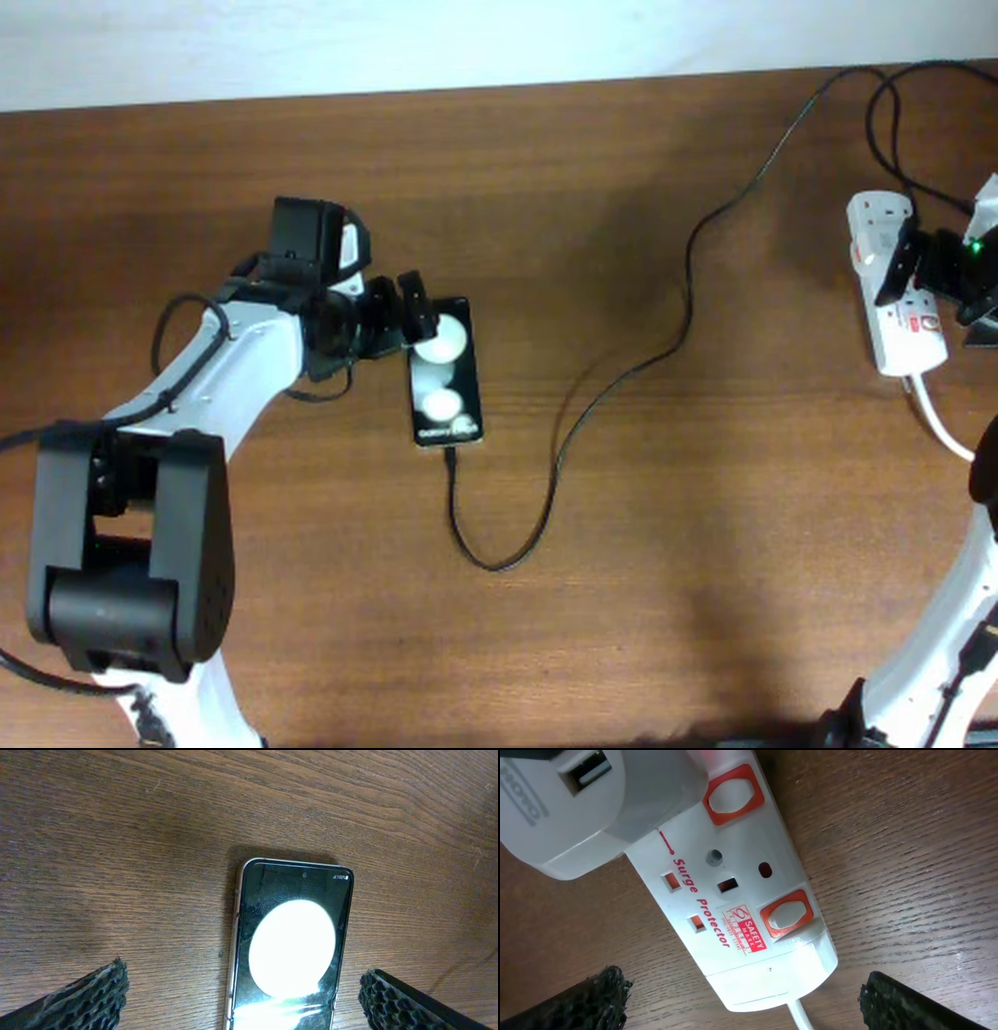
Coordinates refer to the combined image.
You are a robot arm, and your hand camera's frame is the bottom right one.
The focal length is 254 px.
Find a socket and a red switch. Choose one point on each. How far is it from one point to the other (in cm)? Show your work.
Socket: pixel (733, 898), depth: about 10.8 cm
Red switch: pixel (784, 914), depth: about 11.0 cm
Difference across the image: about 2.3 cm
Depth difference = 11.0 - 10.8 = 0.2 cm
Straight-line distance = sqrt(difference across the image^2 + depth difference^2) = sqrt(2.3^2 + 0.2^2) = 2.3 cm
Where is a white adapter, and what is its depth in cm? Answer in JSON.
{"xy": [585, 803], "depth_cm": 6.5}
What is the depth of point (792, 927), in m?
0.112
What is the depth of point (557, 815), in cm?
6.8
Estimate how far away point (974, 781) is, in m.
0.104
